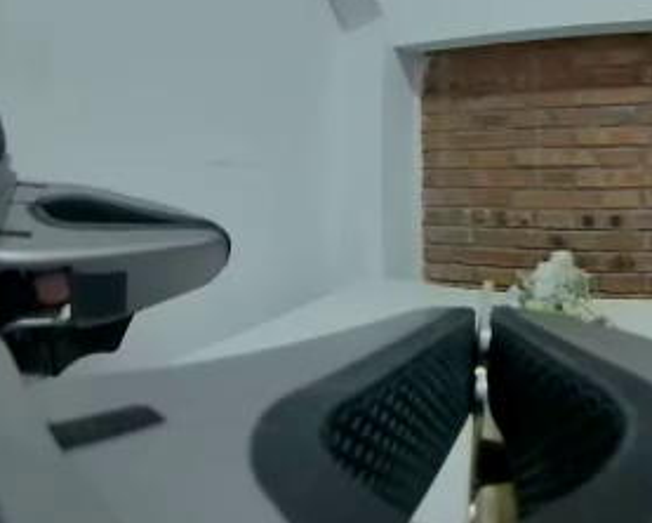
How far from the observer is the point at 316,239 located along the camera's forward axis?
1.029 metres

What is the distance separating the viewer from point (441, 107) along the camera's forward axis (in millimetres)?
997

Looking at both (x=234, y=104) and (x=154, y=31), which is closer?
(x=154, y=31)

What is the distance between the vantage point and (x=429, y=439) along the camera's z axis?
98mm

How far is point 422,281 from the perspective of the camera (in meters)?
1.182

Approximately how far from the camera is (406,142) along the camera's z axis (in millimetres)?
1026

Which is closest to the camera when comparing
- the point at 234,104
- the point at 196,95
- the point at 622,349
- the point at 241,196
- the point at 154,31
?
the point at 622,349

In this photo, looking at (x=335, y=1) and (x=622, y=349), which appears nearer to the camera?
(x=622, y=349)

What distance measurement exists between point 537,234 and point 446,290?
325 millimetres

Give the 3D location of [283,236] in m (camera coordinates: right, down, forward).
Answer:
(-0.105, -0.059, 0.943)

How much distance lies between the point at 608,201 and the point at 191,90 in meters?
1.041

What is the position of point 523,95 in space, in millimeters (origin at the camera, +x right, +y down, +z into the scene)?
(541, -454, 819)

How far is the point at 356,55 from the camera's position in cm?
92.2

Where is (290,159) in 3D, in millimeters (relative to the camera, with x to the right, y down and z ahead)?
(-97, -250, 915)

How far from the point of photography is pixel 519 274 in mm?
962

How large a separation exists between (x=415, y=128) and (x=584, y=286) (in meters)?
0.710

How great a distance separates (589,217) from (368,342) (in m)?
0.982

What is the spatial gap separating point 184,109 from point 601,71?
3.383 feet

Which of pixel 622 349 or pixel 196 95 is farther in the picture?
pixel 196 95

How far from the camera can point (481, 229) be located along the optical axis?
1.005 metres

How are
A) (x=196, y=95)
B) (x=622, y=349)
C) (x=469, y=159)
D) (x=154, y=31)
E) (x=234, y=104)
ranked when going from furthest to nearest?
1. (x=469, y=159)
2. (x=234, y=104)
3. (x=196, y=95)
4. (x=154, y=31)
5. (x=622, y=349)

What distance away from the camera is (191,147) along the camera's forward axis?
0.722m

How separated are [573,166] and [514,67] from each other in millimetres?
349
